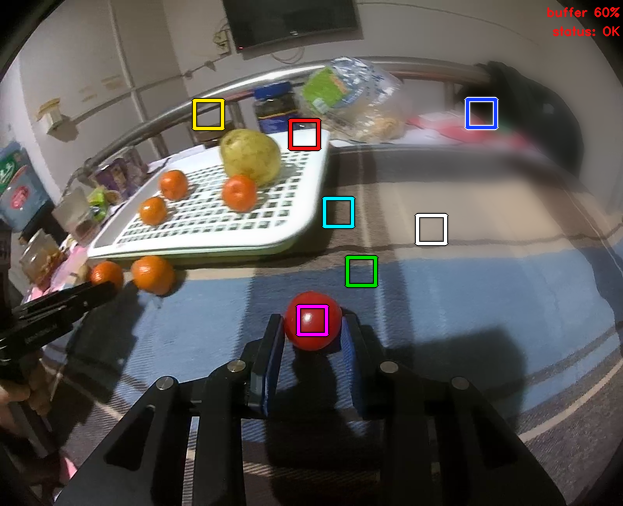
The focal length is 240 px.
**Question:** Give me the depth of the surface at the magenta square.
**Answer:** 11.3 centimeters

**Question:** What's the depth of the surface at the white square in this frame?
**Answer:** 18.3 centimeters

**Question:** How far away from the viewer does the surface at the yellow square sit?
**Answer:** 142.8 centimeters

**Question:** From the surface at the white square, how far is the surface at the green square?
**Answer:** 7.5 centimeters

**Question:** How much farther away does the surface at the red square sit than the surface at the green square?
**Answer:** 15.7 centimeters

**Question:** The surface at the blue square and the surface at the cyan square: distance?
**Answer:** 61.2 centimeters

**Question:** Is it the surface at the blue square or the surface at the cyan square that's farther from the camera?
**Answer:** the surface at the blue square

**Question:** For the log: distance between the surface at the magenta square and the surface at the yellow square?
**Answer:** 187.7 centimeters

